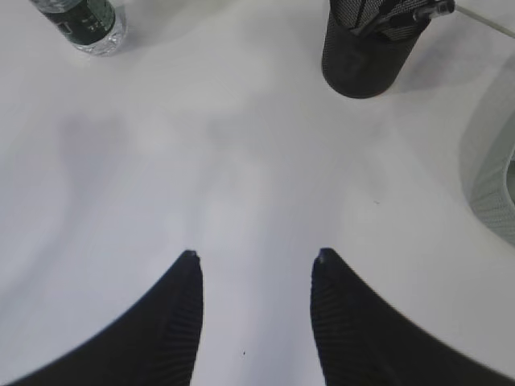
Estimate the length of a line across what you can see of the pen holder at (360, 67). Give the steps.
True span ≈ 7.3 cm
Edges: (325, 45), (404, 62)
Span in the image = √((404 − 325)² + (62 − 45)²) = 81 px
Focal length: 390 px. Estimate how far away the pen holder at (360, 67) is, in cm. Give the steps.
Depth = focal length × true span ÷ span in the image = 390 × 7.3 ÷ 81 = 35.1 cm
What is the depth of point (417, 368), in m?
0.06
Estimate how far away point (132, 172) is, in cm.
41.2
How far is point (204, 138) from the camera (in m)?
0.41
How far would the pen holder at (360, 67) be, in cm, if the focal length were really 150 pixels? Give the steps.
Depth = focal length × true span ÷ span in the image = 150 × 7.3 ÷ 81 = 13.5 cm
